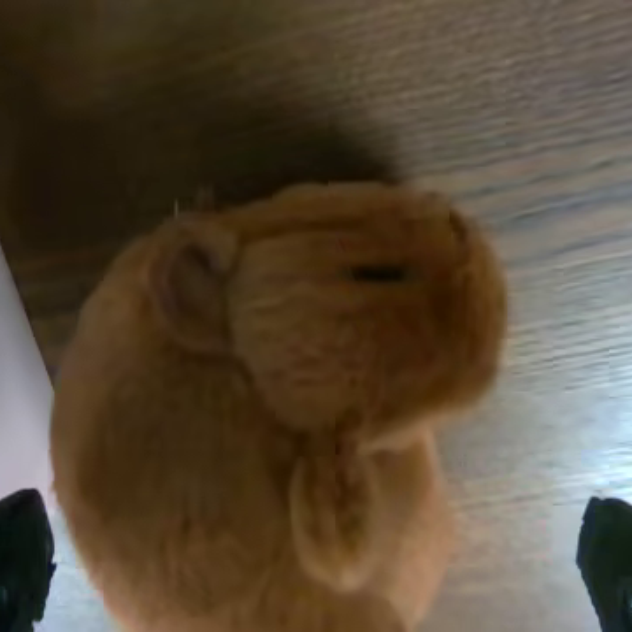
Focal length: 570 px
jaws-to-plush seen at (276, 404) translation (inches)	0.3 to the left, 0.6 up, 0.4 forward
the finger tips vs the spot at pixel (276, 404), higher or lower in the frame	lower
